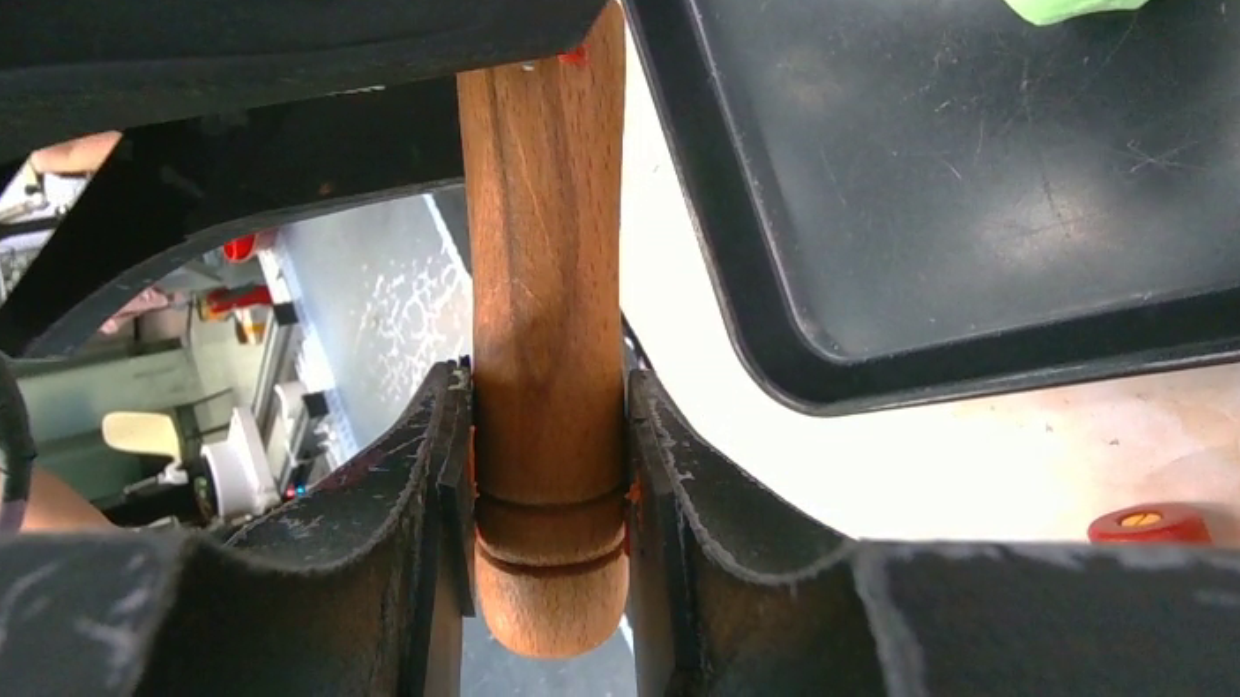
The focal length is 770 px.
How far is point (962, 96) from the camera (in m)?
0.241
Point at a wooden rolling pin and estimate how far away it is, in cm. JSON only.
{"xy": [542, 106], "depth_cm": 11.9}
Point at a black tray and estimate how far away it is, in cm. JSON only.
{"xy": [1009, 202], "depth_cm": 23.5}
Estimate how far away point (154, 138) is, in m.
0.158
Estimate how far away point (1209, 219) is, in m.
0.195
